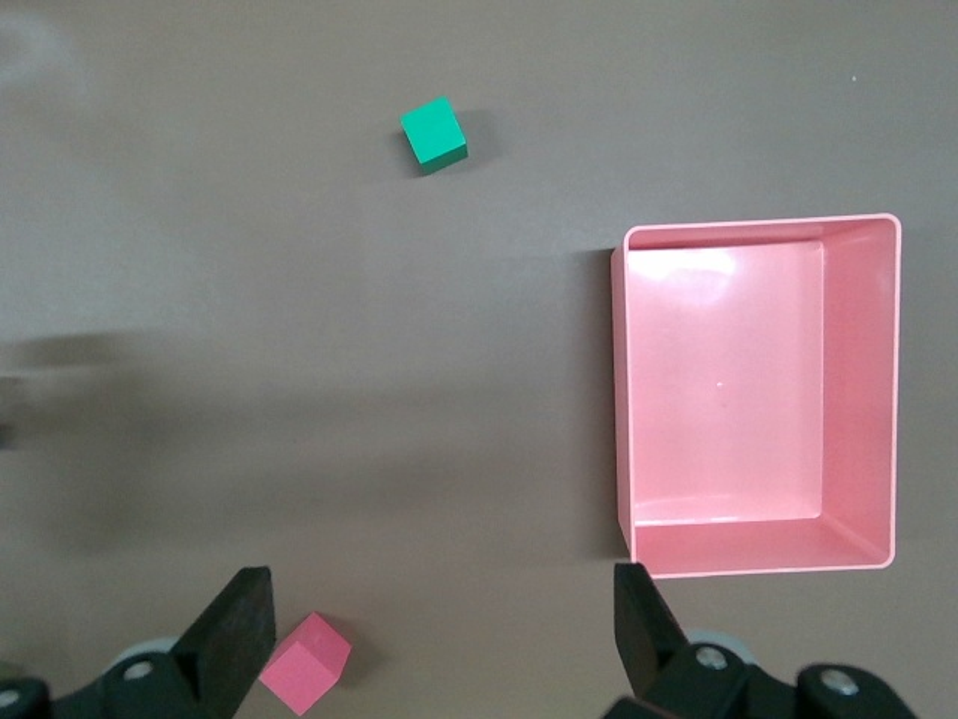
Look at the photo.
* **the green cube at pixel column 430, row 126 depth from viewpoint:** 0.549 metres
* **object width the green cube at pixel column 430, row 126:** 0.048 metres
